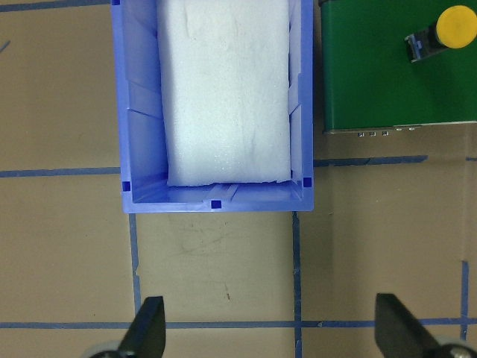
* **the yellow button @ <456, 27> left or right of hand:** Right
* **claw alignment to the white foam @ <224, 48>:** Left by 1.4 inches, then up by 7.7 inches
* **tool tip to the white foam @ <224, 48> along axis:** 12.2 inches
* **remaining end effector advance to the yellow button @ <456, 27>:** 6.9 inches
* **up/down move to align with the yellow button @ <456, 27> (tool frame):** Up by 7.0 inches
